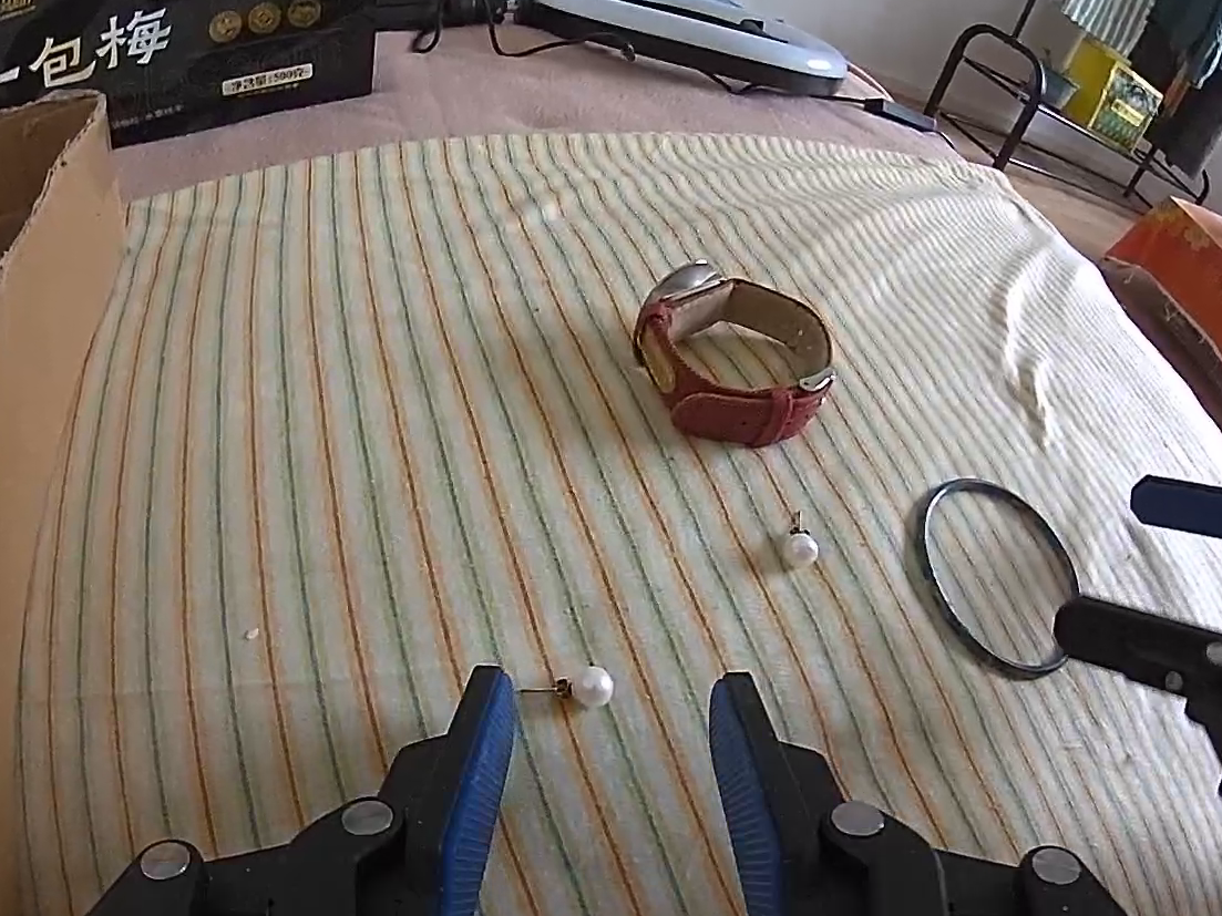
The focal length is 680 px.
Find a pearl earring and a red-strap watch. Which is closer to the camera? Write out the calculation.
Pearl earring: at (802, 549), depth ≈ 16.9 cm
Red-strap watch: at (691, 299), depth ≈ 19.5 cm
Compare the depths: 16.9 < 19.5
Closer to the camera: pearl earring
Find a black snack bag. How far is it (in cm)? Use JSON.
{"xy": [174, 4], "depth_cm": 20.6}
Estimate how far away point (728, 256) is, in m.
0.244
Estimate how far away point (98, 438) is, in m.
0.146
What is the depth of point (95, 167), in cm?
14.1
